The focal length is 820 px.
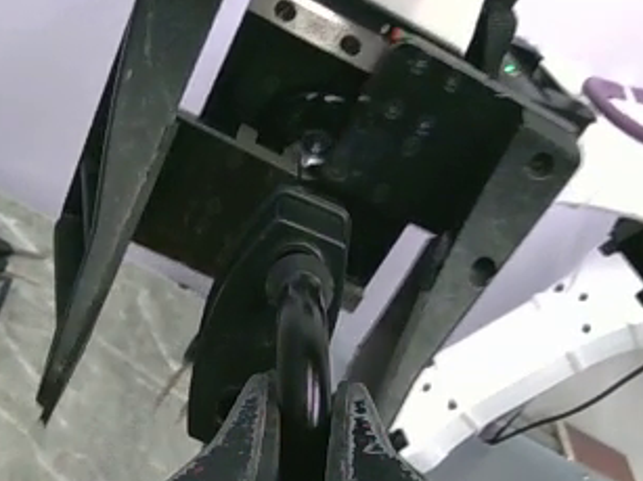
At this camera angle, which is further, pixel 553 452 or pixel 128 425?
pixel 553 452

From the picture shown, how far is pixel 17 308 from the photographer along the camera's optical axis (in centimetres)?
65.2

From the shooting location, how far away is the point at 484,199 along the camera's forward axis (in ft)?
0.738

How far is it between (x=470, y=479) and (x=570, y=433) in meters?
0.269

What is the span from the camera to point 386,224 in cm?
25.8

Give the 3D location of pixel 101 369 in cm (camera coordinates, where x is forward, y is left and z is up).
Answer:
(65.6, 17.5, -10.3)

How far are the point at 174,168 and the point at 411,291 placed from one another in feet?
0.257

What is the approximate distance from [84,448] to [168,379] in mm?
116

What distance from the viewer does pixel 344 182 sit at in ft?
0.804

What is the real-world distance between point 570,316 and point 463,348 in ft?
0.242

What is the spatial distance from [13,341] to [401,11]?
485 mm

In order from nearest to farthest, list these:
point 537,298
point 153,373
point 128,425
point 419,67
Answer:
1. point 419,67
2. point 537,298
3. point 128,425
4. point 153,373

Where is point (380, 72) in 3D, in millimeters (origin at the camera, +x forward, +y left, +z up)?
(229, -16, 46)

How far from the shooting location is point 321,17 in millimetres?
229

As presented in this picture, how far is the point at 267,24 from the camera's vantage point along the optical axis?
23.9 cm

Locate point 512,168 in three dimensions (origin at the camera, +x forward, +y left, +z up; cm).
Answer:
(22.4, -5.2, 2.0)

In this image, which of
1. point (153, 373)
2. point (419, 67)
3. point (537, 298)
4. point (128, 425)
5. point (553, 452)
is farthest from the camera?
point (553, 452)

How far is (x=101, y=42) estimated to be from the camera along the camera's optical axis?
0.724m

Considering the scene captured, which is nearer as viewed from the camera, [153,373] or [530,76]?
[530,76]

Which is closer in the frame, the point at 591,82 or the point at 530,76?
the point at 530,76

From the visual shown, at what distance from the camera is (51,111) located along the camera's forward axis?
75.8cm

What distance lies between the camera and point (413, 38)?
0.227 meters

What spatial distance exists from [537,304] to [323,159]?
12.96 inches
